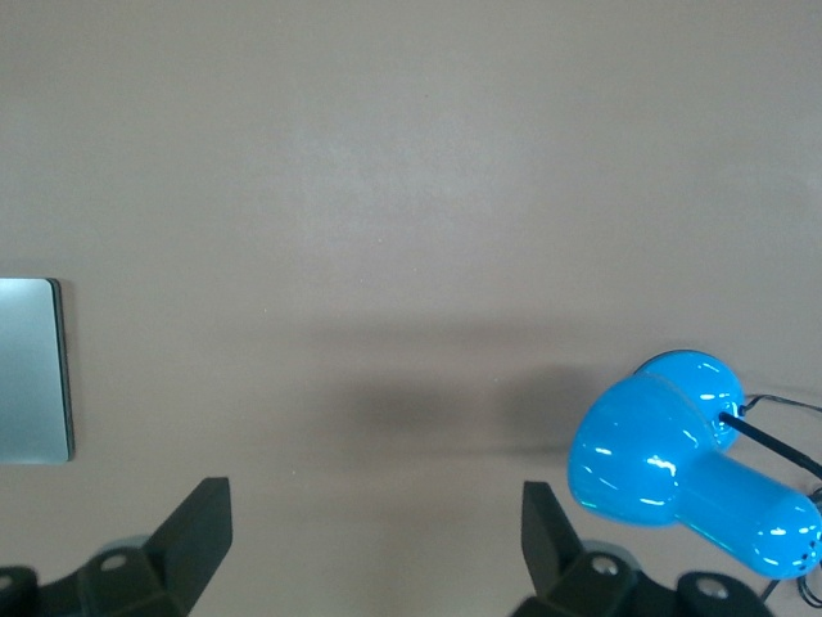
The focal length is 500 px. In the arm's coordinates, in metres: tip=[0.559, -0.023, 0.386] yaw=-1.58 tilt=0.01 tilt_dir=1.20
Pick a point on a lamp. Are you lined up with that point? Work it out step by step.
Lamp: at (649, 463)
Where the gripper would land: (404, 324)
Gap right in the picture ~ 0.167 m
Gap up in the picture ~ -0.063 m
Picture right, in the arm's axes = (cos(yaw), sin(yaw)) = (cos(-1.58), sin(-1.58)) = (-0.009, -1.000)
Picture up, in the arm's axes = (-sin(yaw), cos(yaw)) = (1.000, -0.009)
Move = gap right * picture right + gap up * picture up = 0.167 * (-0.009, -1.000) + (-0.063) * (1.000, -0.009) = (-0.065, -0.166) m
New position = tip + move = (0.559, -0.023) + (-0.065, -0.166) = (0.494, -0.189) m
Distance to move = sqrt((-0.065)**2 + (-0.166)**2) = 0.178 m
Lined up (within 0.02 m)? 0.178 >= 0.02, so no
